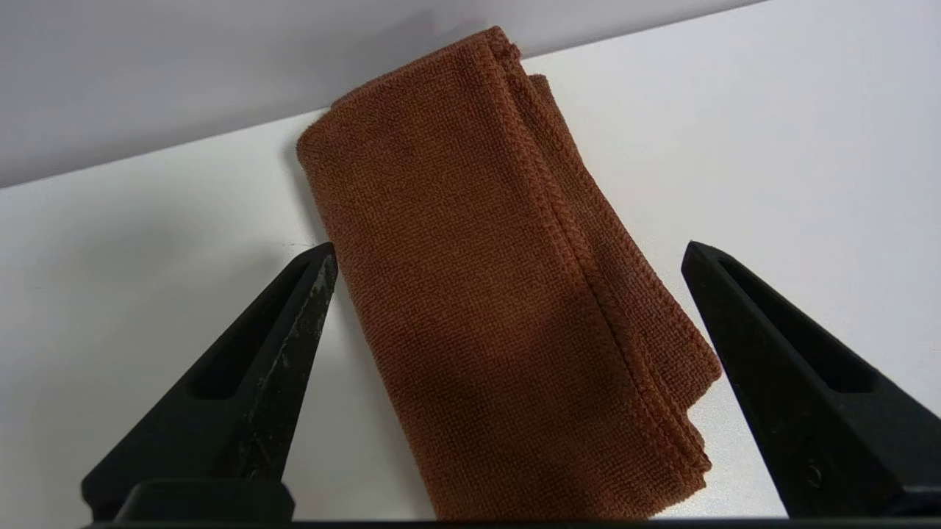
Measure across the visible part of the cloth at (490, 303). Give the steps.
Actual size ≈ 9.3 cm
Edges: (373, 351), (636, 245)
Size in the image = √((636 - 373)² + (351 - 245)²) = 284 px
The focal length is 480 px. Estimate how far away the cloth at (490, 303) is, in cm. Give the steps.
Distance from the camera = focal length · actual size / size in the image = 480 · 9.3 / 284 = 15.7 cm
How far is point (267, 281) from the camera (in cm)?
17.8
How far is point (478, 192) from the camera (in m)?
0.156
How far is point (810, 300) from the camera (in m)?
0.202
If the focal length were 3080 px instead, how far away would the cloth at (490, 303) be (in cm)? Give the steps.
Distance from the camera = focal length · actual size / size in the image = 3080 · 9.3 / 284 = 100.9 cm
